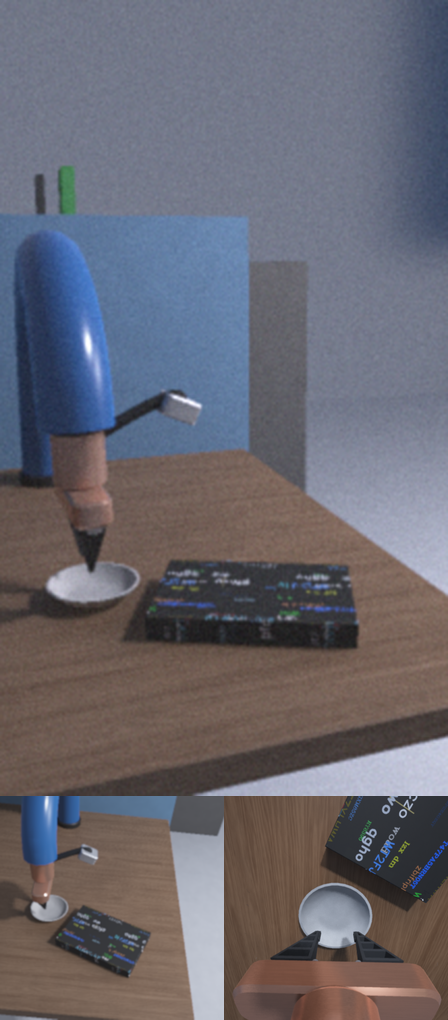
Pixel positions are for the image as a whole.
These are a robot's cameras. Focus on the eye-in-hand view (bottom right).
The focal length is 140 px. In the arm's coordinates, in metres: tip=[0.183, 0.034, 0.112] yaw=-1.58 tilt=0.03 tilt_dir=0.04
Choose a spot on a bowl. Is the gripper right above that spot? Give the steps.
Bowl: at (335, 914)
Where the gripper would land: (337, 918)
Gap right in the image ~ -0.003 m
Gap up in the image ~ 0.006 m
Image right, in the arm's axes = (cos(yaw), sin(yaw)) = (cos(-1.58), sin(-1.58)) = (-0.009, -1.000)
Image up, in the arm's axes = (-sin(yaw), cos(yaw)) = (1.000, -0.009)
Move = gap right * image right + gap up * image up = -0.003 * (-0.009, -1.000) + 0.006 * (1.000, -0.009) = (0.006, 0.003) m
Target = tip + move = (0.183, 0.034) + (0.006, 0.003) = (0.189, 0.037) m
Distance to move = sqrt(0.006**2 + 0.003**2) = 0.007 m
Lined up (within 0.02 m)? 0.007 < 0.02, so yes
